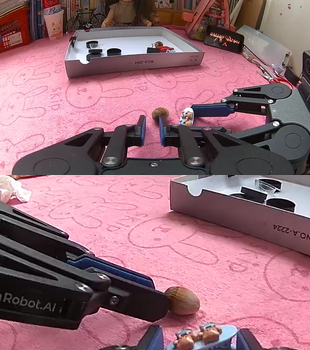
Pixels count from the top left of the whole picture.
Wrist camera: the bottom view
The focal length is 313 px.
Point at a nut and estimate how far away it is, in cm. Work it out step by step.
Position in the image: (184, 301)
Edges: (182, 286), (182, 315)
Apparent size = 315 - 286 = 29 px
Real size ≈ 1.8 cm
Distance = focal length · real size / apparent size = 313 · 1.8 / 29 = 19.4 cm
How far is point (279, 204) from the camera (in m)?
0.353
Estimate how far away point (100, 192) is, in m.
0.425
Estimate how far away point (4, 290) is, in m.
0.097
